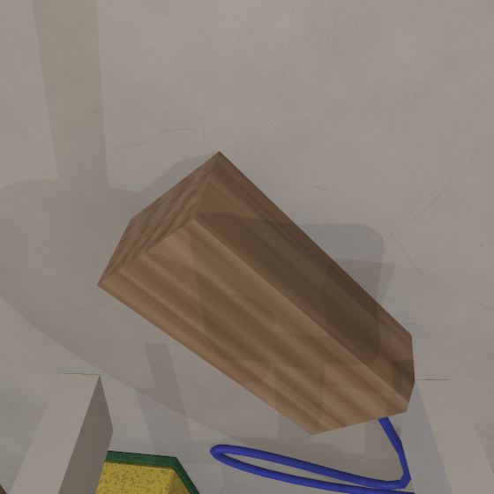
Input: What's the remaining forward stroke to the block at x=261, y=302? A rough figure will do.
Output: Close to 17 millimetres.
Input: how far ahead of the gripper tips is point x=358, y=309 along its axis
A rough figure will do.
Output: 35 millimetres.
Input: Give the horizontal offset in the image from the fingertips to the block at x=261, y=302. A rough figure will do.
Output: Something like 1 millimetre right.
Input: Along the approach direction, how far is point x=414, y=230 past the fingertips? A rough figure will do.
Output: Roughly 39 millimetres ahead of the tips.
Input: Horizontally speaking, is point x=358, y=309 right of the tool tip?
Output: Yes.
